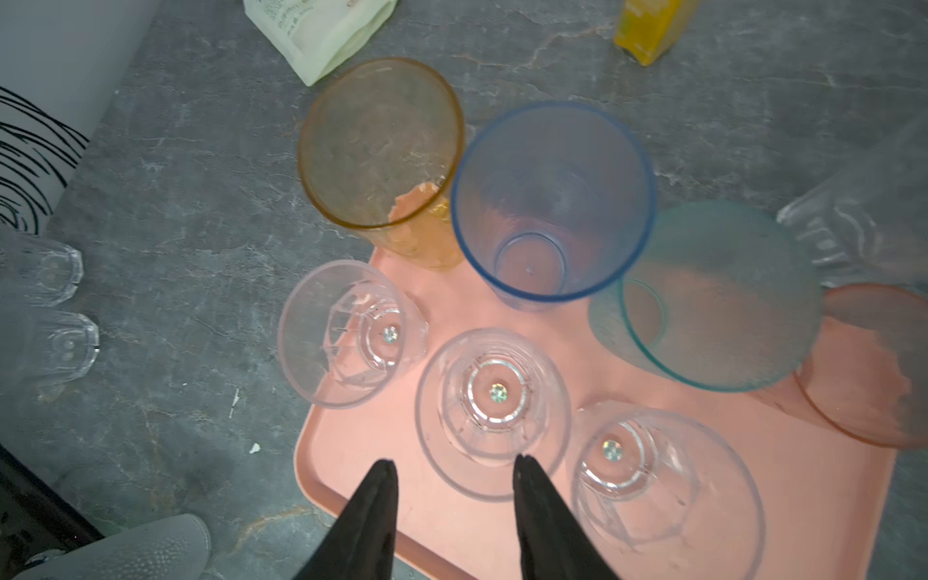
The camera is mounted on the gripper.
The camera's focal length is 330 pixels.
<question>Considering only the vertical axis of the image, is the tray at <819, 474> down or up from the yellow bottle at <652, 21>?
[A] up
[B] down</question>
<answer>B</answer>
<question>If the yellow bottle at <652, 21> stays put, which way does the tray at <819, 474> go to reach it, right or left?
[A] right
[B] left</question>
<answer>B</answer>
